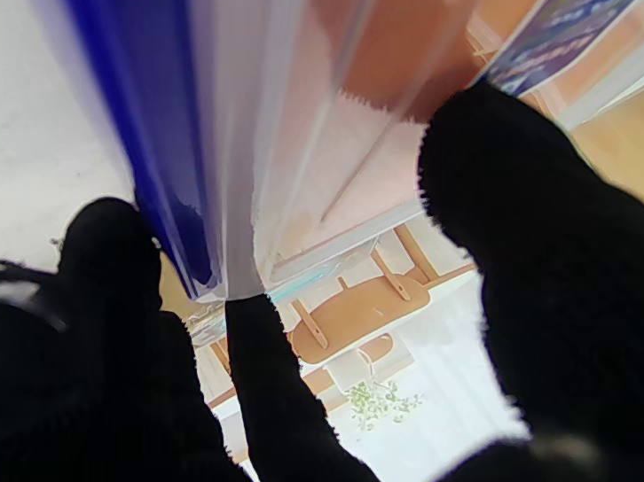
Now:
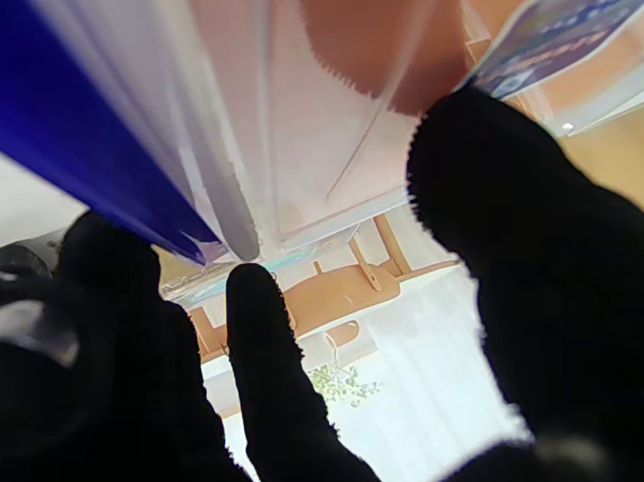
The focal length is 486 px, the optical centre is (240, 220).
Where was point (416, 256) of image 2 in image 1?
[442, 261]
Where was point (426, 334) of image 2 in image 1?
[462, 340]
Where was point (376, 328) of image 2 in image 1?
[410, 339]
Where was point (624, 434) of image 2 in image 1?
on the gripper
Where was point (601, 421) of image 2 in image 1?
on the gripper
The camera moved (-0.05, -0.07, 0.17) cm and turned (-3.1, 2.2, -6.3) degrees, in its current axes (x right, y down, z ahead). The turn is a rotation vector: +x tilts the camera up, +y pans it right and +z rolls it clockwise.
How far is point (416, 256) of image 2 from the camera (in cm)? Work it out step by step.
Match in image 1: (442, 261)
Lens distortion: small
With the camera's turn undone = (442, 261) rotated by (3.1, -2.2, 6.3) degrees = (416, 255)
Shift in y = 255 - 256 = -1 px, too small to triangulate
Estimated depth ≈ 62.8 cm
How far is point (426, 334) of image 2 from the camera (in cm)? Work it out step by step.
Match in image 1: (462, 340)
Lens distortion: small
With the camera's turn undone = (462, 340) rotated by (3.1, -2.2, 6.3) degrees = (425, 333)
Shift in x = 425 - 426 = -1 px, too small to triangulate
Estimated depth ≈ 58.1 cm
